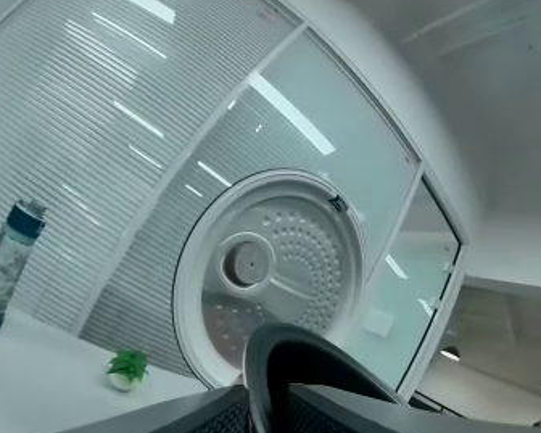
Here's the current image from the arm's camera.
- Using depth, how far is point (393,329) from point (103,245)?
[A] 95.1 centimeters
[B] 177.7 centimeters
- B
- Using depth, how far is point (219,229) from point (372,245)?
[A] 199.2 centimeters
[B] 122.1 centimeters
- B
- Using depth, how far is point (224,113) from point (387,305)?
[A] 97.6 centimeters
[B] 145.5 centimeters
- B
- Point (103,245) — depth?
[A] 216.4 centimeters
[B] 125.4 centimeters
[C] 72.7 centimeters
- C
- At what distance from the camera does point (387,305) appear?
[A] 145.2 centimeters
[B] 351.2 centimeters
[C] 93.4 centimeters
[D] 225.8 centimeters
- A
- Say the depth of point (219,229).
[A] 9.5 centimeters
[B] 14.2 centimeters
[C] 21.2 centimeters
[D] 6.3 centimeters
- C
